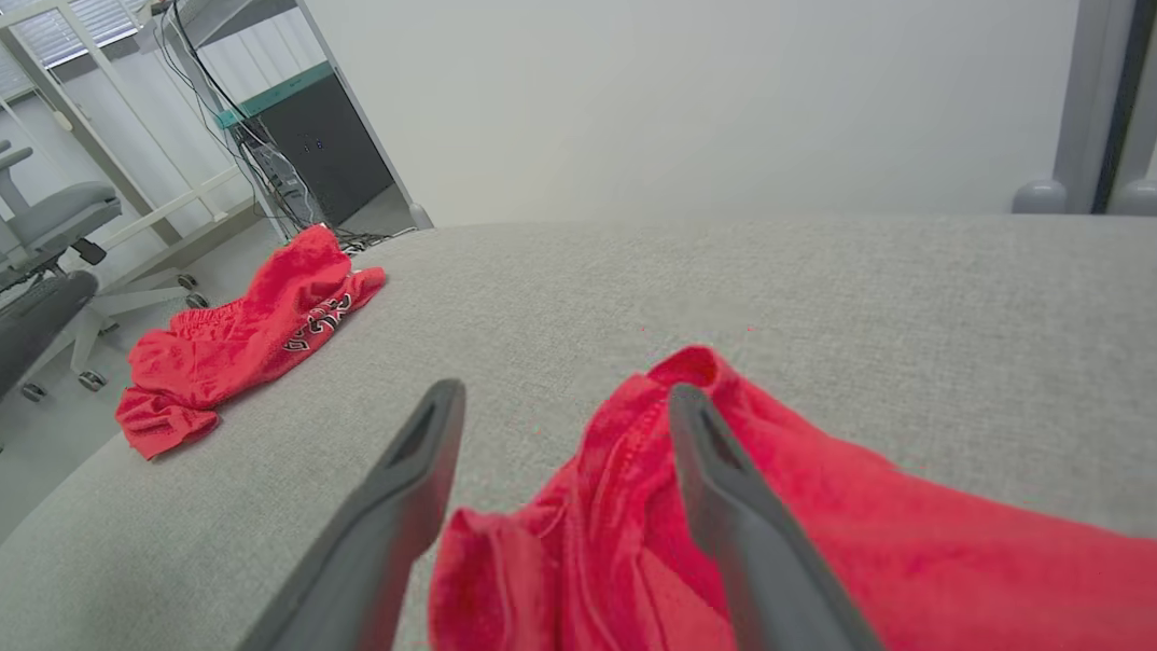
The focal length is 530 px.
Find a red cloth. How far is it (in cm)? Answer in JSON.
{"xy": [227, 348], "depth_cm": 41.1}
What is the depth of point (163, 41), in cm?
156.7
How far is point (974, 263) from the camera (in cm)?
23.3
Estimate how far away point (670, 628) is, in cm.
13.7
